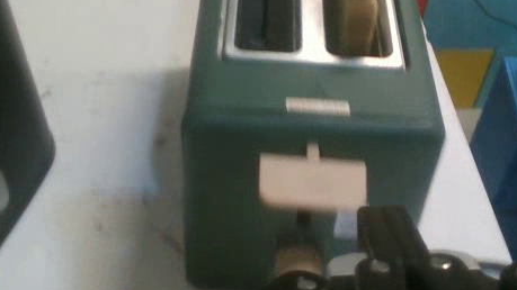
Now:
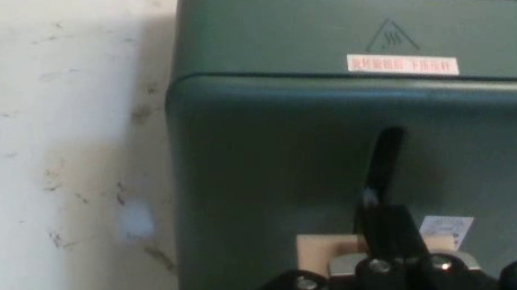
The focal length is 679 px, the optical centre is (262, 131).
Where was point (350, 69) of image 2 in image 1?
[287, 107]
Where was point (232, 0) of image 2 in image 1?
[223, 65]
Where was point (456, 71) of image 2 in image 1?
[348, 110]
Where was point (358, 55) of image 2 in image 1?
[292, 98]
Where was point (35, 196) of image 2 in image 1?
[84, 196]
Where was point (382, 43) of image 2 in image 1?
[308, 92]
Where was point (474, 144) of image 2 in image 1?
[362, 153]
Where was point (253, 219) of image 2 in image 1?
[233, 201]
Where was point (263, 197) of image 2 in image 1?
[238, 185]
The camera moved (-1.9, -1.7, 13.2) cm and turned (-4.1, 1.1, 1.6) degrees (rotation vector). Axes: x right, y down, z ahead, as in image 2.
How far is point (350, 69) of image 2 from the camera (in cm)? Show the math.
Match in image 1: (287, 107)
Lens distortion: small
Without the rotation = (287, 107) rotated by (4.1, -1.1, -1.6) degrees = (273, 58)
Parallax in x = 273 − 350 = -77 px
Pixels from centre = 273 − 262 = 11 px
Depth = (focal length × move right − pixels from centre × move ahead) / parallax = (679 × (-1.9) − 11 × 13.2) / (-77) = (-1290.1 − 145.2) / (-77) = -1435.3 / (-77) = 18.6 cm
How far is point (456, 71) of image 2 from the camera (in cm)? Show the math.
Match in image 1: (348, 110)
Lens distortion: small
Without the rotation = (348, 110) rotated by (4.1, -1.1, -1.6) degrees = (334, 59)
Parallax in x = 334 − 456 = -122 px
Pixels from centre = 334 − 262 = 72 px
Depth = (focal length × move right − pixels from centre × move ahead) / parallax = (679 × (-1.9) − 72 × 13.2) / (-122) = (-1290.1 − 950.4) / (-122) = -2240.5 / (-122) = 18.4 cm
